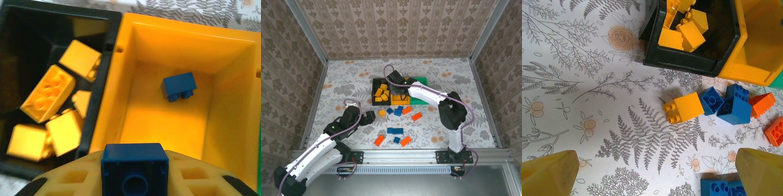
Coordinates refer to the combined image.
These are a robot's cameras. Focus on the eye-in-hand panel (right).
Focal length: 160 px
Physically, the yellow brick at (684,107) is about 50 mm in length.
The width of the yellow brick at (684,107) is 31 mm.
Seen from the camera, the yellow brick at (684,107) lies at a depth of 207 mm.
